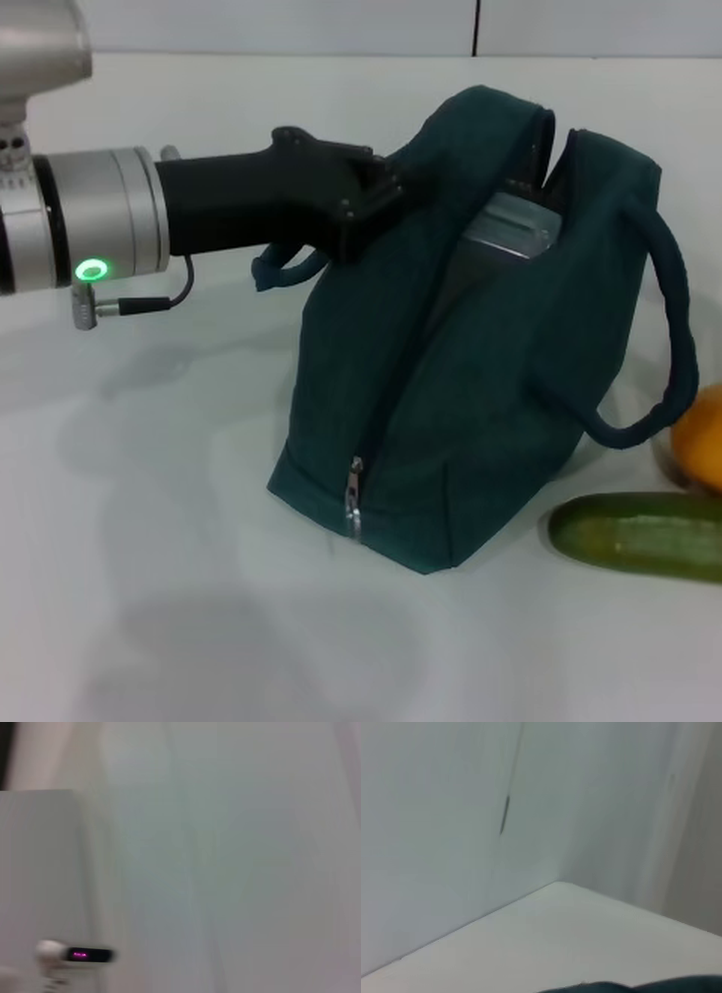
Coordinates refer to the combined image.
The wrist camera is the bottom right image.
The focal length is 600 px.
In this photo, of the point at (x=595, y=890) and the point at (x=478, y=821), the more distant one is the point at (x=595, y=890).
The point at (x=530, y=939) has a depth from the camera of 67.9 cm.
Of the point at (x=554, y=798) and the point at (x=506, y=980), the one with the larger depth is the point at (x=554, y=798).
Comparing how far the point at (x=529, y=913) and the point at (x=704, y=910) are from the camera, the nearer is the point at (x=529, y=913).
